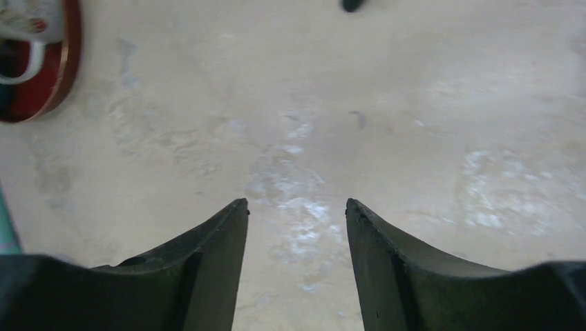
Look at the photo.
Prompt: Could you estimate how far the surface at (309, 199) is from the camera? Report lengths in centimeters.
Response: ~33.2 cm.

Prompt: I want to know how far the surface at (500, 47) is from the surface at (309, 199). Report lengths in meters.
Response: ~0.222 m.

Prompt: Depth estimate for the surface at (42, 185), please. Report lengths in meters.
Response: ~0.480 m.

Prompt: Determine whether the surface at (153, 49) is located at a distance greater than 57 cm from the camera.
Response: Nope.

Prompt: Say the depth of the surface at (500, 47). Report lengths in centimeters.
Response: ~24.4 cm.

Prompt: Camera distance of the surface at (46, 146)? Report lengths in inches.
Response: ~17.9 in.

